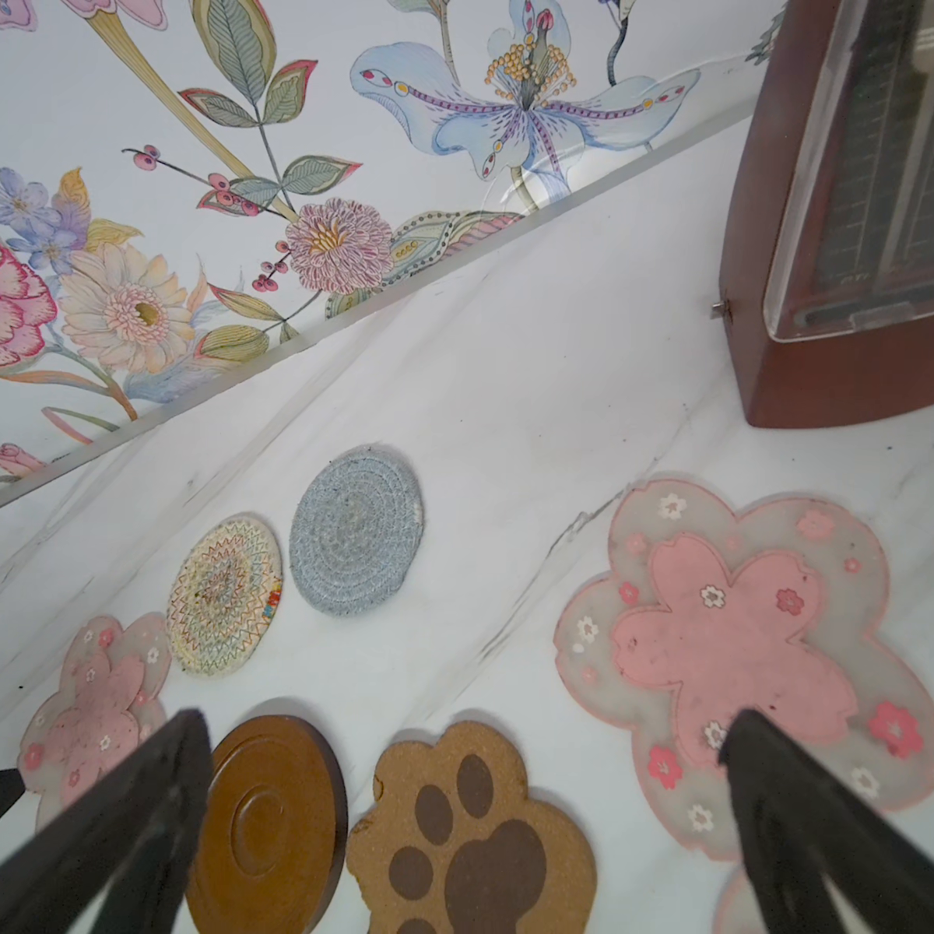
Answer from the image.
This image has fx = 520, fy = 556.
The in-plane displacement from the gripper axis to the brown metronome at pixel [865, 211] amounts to 0.144 meters to the right and 0.073 meters up.
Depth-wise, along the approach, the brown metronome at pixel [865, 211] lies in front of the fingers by 0.133 meters.
